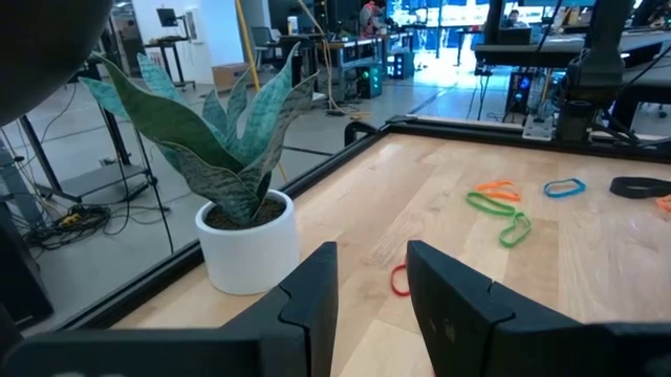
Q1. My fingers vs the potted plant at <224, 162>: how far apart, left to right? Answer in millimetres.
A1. Left by 105 millimetres.

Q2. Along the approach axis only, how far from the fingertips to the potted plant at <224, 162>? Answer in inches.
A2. 6.9 inches.

